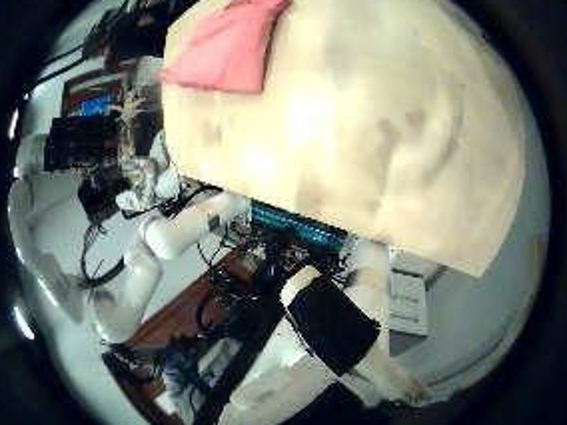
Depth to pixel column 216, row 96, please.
about 32.6 cm
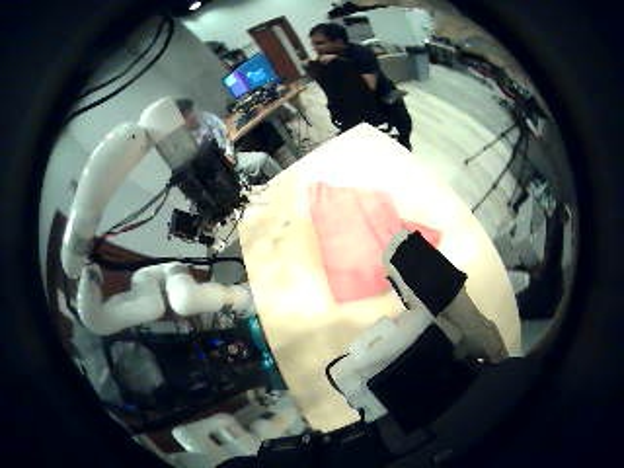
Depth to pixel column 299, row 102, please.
about 244.6 cm
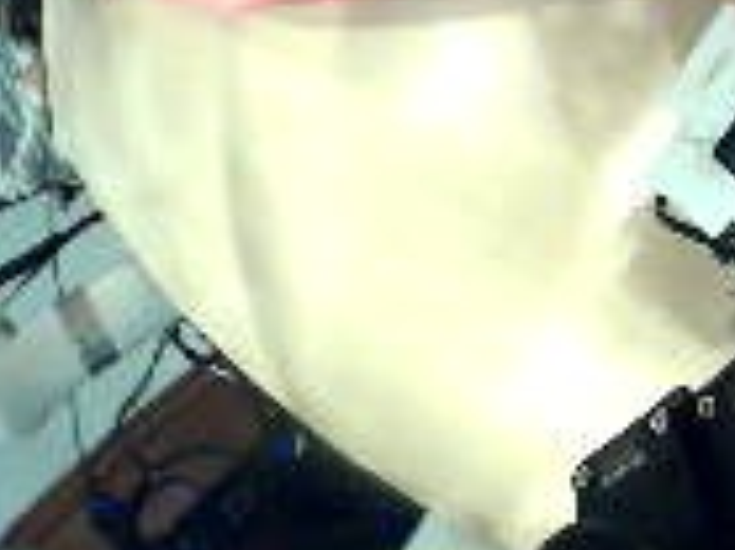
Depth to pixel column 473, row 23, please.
about 9.3 cm
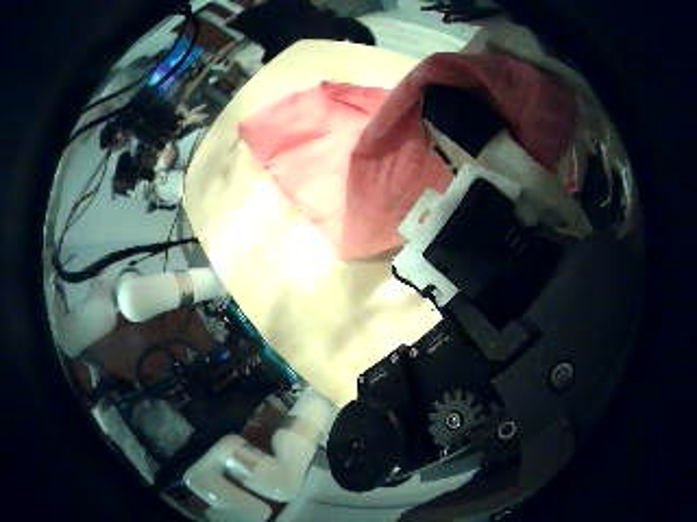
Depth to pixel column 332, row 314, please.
about 30.0 cm
